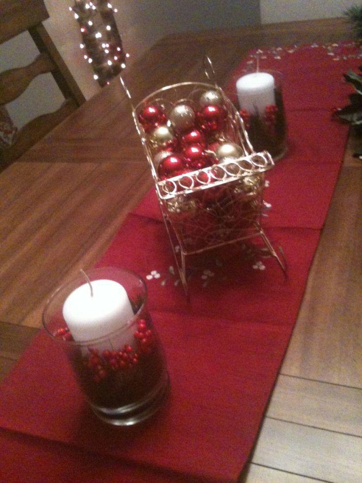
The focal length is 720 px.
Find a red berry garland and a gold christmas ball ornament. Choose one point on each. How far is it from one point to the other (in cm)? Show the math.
Red berry garland: at (113, 355), depth ≈ 77.9 cm
Gold christmas ball ornament: at (163, 138), depth ≈ 110.2 cm
Gap in the image plane ≈ 28.7 cm
Depth gap = 110.2 - 77.9 = 32.3 cm
Total distance = sqrt(gap in the image plane^2 + depth gap^2) = sqrt(28.7^2 + 32.3^2) = 43.2 cm
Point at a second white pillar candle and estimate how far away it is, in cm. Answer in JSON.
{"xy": [256, 92], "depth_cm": 115.2}
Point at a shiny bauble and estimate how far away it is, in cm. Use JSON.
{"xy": [197, 157], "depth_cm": 97.2}
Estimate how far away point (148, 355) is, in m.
0.81
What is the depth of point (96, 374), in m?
0.79
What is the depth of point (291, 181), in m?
1.17
